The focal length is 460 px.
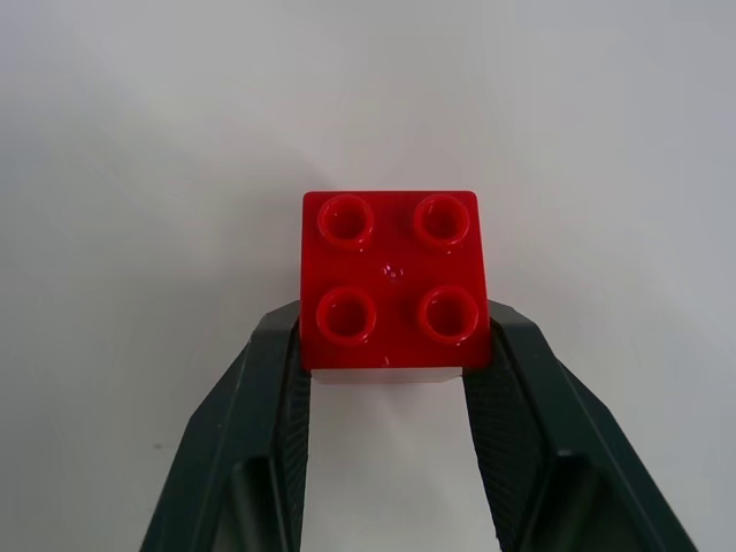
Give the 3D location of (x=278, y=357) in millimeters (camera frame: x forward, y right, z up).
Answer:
(69, -12, -13)

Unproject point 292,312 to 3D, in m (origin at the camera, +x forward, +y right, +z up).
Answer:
(0.085, -0.012, -0.008)

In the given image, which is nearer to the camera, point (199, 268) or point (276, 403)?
point (276, 403)

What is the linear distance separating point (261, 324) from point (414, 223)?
0.105 feet

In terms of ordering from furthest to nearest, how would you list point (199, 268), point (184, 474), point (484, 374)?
point (199, 268) > point (484, 374) > point (184, 474)

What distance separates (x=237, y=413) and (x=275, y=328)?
1.8cm

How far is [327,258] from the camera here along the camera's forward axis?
0.082 metres

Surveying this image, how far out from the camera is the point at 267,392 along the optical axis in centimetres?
6.4

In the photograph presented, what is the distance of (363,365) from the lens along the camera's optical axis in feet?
0.250

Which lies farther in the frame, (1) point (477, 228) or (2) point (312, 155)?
(2) point (312, 155)

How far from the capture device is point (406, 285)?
8.0 centimetres

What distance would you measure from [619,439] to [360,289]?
0.142ft

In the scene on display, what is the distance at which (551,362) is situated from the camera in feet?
0.222

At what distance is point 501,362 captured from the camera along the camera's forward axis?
2.81 inches

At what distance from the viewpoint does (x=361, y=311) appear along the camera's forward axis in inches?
3.05

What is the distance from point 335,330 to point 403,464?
2.6 cm

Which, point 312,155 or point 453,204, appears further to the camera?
point 312,155

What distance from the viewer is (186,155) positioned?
12.6 centimetres

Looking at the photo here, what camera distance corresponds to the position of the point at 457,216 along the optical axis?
82 millimetres

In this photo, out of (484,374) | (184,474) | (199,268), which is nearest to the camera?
(184,474)

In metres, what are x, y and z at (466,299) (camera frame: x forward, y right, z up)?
(0.076, 0.018, -0.005)
